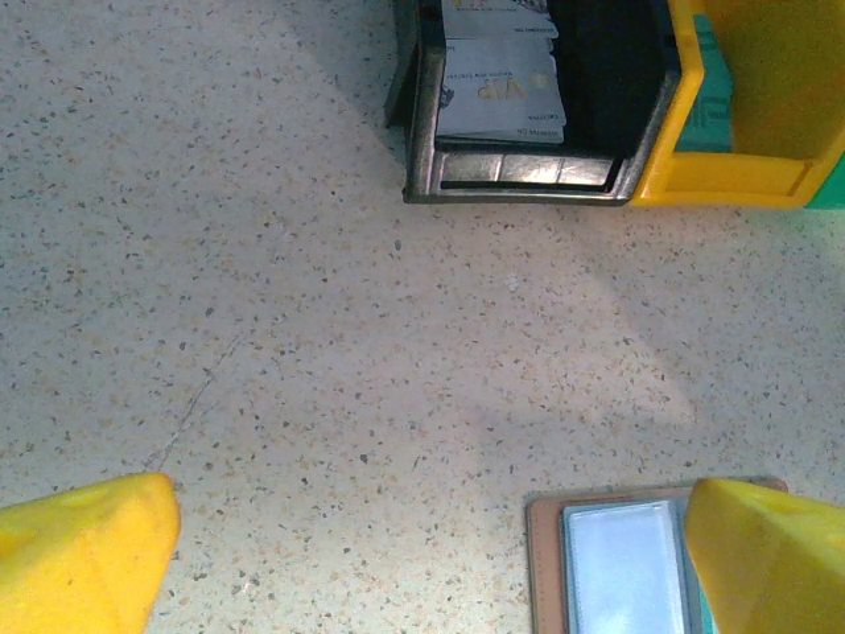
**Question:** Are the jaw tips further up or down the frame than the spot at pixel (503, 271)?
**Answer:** Down

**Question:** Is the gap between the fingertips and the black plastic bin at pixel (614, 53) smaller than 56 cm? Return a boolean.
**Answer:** True

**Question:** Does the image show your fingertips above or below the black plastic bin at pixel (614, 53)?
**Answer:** Below

